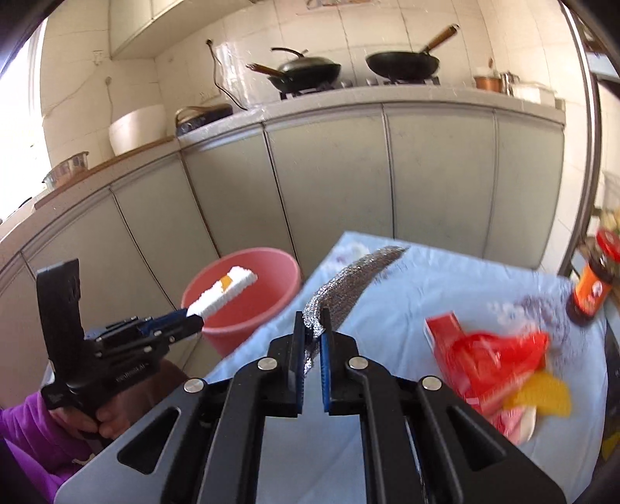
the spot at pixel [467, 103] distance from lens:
498 mm
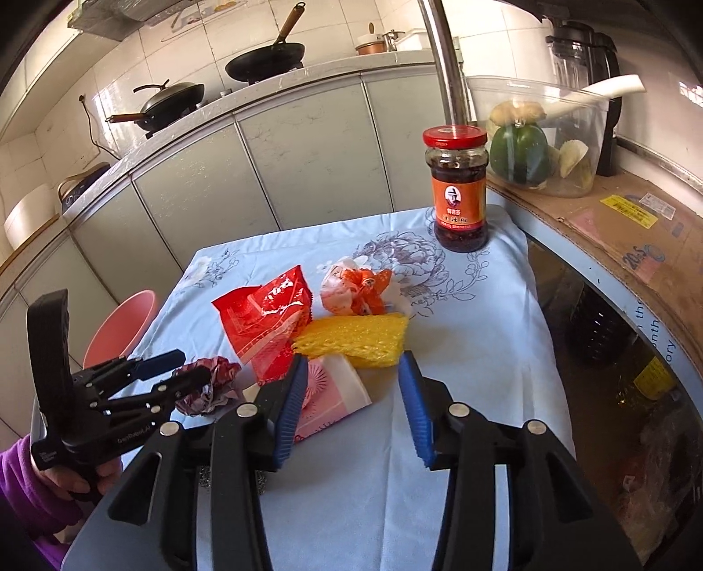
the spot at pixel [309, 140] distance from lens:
711 mm
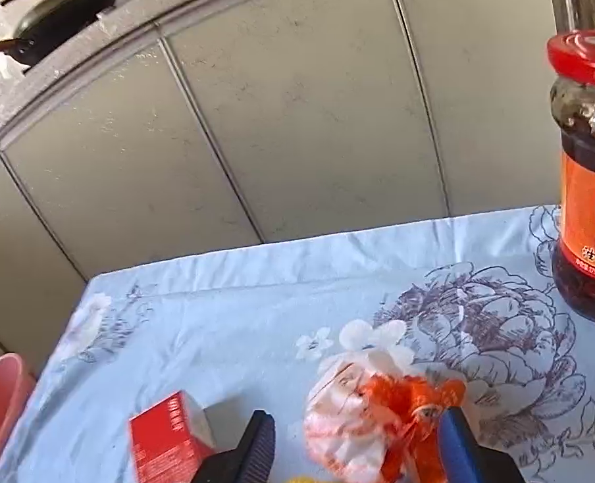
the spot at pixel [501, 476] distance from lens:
69 mm
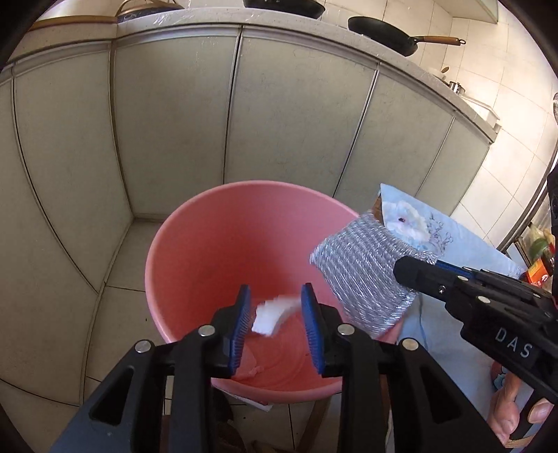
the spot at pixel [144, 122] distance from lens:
482 mm
